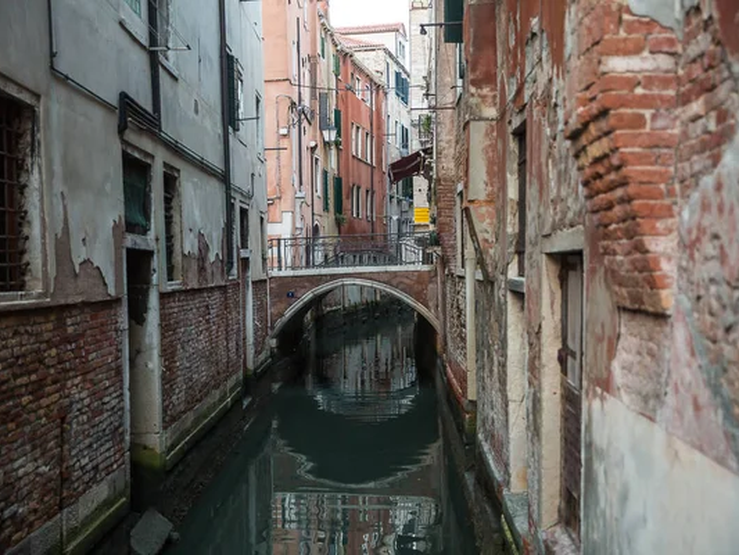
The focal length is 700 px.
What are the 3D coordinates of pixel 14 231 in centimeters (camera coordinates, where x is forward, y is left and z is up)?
(475, 242, 32)

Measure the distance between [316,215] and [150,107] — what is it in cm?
1597

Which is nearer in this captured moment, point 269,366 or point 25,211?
point 25,211

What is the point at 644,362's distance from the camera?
264 cm

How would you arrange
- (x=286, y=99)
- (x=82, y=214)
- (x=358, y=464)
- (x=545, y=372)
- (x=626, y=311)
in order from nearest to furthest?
(x=626, y=311) < (x=545, y=372) < (x=82, y=214) < (x=358, y=464) < (x=286, y=99)

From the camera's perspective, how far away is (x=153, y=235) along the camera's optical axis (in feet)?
25.1

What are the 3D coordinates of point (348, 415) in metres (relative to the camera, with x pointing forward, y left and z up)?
(12.52, 0.37, -2.47)

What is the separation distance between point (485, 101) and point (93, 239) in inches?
157

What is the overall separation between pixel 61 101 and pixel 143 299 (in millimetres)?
2841

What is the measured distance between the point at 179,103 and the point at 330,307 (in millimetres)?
17622

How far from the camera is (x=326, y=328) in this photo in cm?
2457

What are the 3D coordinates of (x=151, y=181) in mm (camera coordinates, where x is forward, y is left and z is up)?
(7700, 2402, 1063)

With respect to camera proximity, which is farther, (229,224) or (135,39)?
(229,224)

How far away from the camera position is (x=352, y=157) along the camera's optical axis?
29842 millimetres

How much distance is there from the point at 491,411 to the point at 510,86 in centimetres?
330

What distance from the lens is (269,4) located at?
19.8 m

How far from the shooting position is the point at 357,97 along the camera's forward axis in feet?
98.8

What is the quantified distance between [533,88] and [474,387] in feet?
18.3

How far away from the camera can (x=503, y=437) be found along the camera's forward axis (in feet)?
20.8

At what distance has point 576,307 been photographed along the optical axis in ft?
13.6

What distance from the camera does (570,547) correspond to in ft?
13.2

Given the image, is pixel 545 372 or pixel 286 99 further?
pixel 286 99

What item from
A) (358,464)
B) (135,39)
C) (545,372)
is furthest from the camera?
(358,464)
